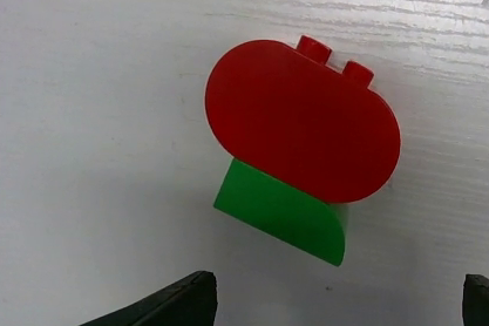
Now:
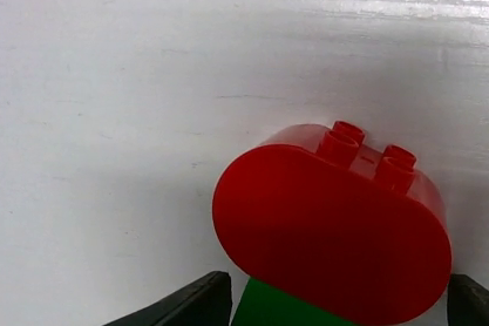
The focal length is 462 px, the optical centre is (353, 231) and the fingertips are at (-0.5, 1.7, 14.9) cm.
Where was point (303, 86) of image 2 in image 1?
[279, 9]
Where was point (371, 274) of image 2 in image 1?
[336, 155]
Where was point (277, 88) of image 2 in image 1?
[256, 9]
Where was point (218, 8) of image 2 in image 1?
out of view
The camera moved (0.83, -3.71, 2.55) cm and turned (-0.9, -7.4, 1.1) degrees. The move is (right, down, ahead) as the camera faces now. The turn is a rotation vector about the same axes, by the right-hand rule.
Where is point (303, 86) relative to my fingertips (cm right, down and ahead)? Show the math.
Match in image 1: (279, 9)
Lens distortion: small
Without the rotation = (279, 9) rotated by (0.9, 7.4, -1.1) degrees = (335, 4)
Disparity in y = 4 - 86 = -82 px
Pixels from centre = 4 - 231 = -227 px
Depth = (focal length * move down - pixels from centre * move ahead) / disparity = (462 * (-3.71) - (-227) * 2.55) / (-82) = (-1714.02 - (-578.85)) / (-82) = -1135.17 / (-82) = 13.8 cm
Right of the camera = (x - centre x) * depth / focal length = (303 - 353) * 13.8 / 462 = -1.5 cm
Down from the camera = (y - centre y) * depth / focal length = (86 - 231) * 13.8 / 462 = -4.3 cm
From the fingertips = (right, down, depth) - fingertips = (-1.5, -4.3, 13.8) - (-0.5, 1.7, 14.9) = (-1.0, -6.0, -1.1) cm
If I closed now, would that point be between the fingertips? no
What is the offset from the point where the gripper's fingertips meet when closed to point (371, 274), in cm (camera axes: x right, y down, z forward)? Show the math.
Match in image 1: (336, 155)
Lens distortion: small
Without the rotation = (336, 155) rotated by (0.9, 7.4, -1.1) degrees = (394, 147)
Disparity in y = 147 - 274 = -127 px
Pixels from centre = 147 - 231 = -84 px
Depth = (focal length * move down - pixels from centre * move ahead) / disparity = (462 * (-3.71) - (-84) * 2.55) / (-127) = (-1714.02 - (-214.2)) / (-127) = -1499.82 / (-127) = 11.8 cm
Right of the camera = (x - centre x) * depth / focal length = (371 - 353) * 11.8 / 462 = 0.5 cm
Down from the camera = (y - centre y) * depth / focal length = (274 - 231) * 11.8 / 462 = 1.1 cm
From the fingertips = (right, down, depth) - fingertips = (0.5, 1.1, 11.8) - (-0.5, 1.7, 14.9) = (1.0, -0.6, -3.1) cm
If I closed now, would that point be between the fingertips? no
